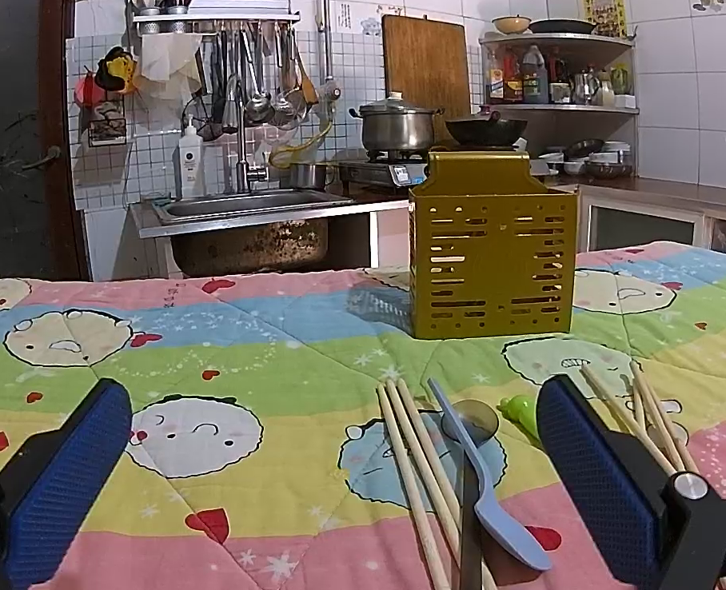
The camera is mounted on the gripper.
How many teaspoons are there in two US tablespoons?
There are six teaspoons in two US tablespoons.
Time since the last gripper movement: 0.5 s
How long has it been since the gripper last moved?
It has been 0.5 s since the gripper last moved.
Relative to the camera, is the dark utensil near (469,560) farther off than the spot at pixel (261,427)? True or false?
false
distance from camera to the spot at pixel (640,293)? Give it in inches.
around 19.4 inches
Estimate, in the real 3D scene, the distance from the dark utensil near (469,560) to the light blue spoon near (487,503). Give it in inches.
around 1.3 inches
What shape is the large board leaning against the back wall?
Roughly rectangular
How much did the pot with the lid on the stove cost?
The photo can't tell me what the pot cost.
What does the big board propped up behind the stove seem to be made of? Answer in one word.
Wood
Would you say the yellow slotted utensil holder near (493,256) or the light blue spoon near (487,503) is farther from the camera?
the yellow slotted utensil holder
